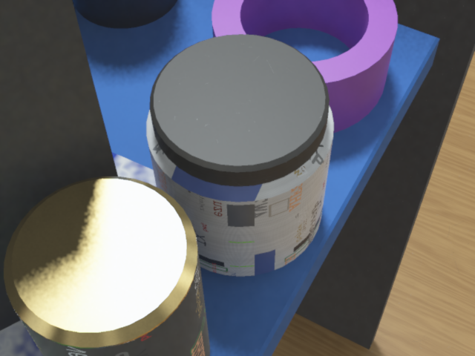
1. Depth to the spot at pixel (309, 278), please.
roughly 16.3in
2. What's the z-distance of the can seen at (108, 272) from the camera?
roughly 10.9in
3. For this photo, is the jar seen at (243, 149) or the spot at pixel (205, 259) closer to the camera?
the jar seen at (243, 149)
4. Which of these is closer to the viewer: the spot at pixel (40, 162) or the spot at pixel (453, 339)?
the spot at pixel (40, 162)
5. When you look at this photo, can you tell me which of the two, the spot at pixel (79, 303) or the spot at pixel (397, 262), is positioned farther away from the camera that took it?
the spot at pixel (397, 262)
